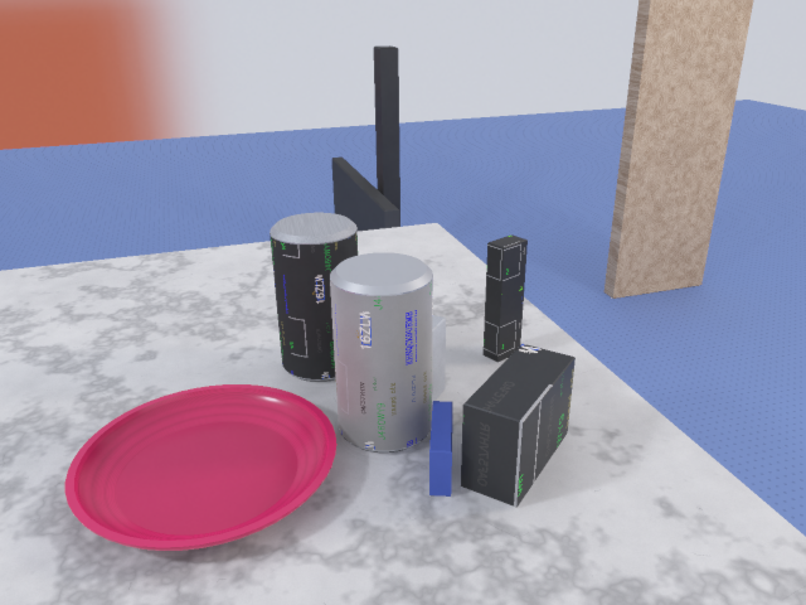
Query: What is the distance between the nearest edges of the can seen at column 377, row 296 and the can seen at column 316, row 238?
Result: 1.6 in.
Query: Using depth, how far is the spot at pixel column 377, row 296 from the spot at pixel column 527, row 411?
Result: 4.3 in.
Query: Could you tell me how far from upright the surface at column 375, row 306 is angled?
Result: 0°.
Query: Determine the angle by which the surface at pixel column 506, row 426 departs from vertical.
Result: 0°.
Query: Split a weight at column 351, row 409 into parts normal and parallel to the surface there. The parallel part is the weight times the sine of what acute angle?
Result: 90°.
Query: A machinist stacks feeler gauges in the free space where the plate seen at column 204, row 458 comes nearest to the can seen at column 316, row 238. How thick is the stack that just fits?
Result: 1.5 in.
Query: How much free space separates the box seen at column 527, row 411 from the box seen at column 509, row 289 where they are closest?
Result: 3.2 in.
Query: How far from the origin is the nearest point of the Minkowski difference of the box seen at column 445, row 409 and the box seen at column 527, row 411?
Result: 0.2 in.
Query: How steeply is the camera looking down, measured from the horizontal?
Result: 25°.
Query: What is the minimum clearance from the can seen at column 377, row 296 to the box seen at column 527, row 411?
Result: 1.7 in.
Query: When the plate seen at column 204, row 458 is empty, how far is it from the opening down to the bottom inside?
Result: 0.6 in.
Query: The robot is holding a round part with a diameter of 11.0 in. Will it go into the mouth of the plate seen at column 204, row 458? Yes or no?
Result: No.
